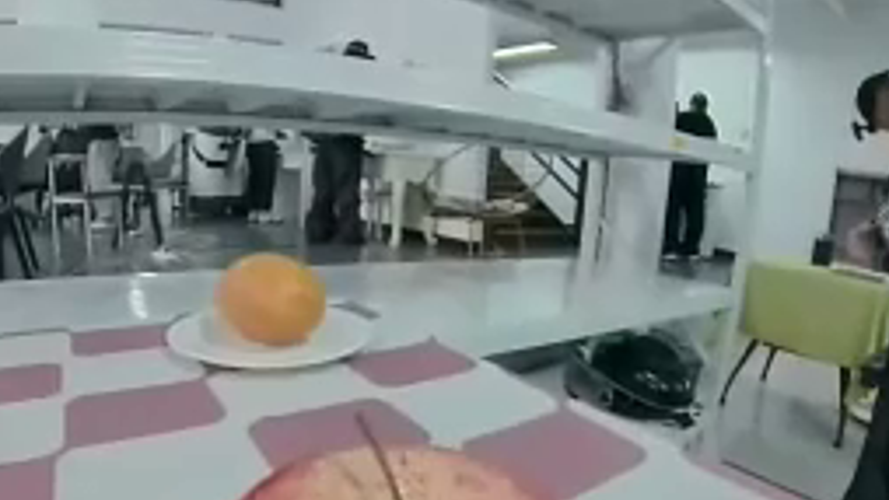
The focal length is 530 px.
Estimate the orange at <274, 298>'s real width, not how big it looks in the image. No need to be exact.
=> ~75 mm
what is distance of the orange at <274, 298> to the camera
No need to be exact.
=> ~361 mm
how far is the plate at <194, 333> from the orange at <274, 298> in real life
No need to be exact.
=> ~74 mm
How far from the camera would you say the plate at <194, 333> is? No need to be exact.
=> ~380 mm
